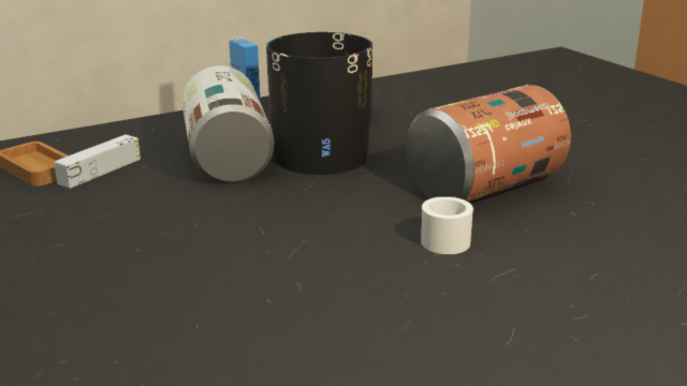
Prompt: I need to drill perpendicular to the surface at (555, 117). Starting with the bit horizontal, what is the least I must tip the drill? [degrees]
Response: 37

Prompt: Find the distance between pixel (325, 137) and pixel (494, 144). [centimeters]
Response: 14.2

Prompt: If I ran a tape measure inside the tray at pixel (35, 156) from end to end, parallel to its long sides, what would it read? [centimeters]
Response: 6.0

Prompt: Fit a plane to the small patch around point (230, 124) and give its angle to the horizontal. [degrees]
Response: 90

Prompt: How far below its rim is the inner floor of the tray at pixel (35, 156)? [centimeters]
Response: 0.8

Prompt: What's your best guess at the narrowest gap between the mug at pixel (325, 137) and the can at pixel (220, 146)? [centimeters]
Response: 0.4

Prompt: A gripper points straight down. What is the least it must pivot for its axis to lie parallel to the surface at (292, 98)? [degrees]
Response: 1

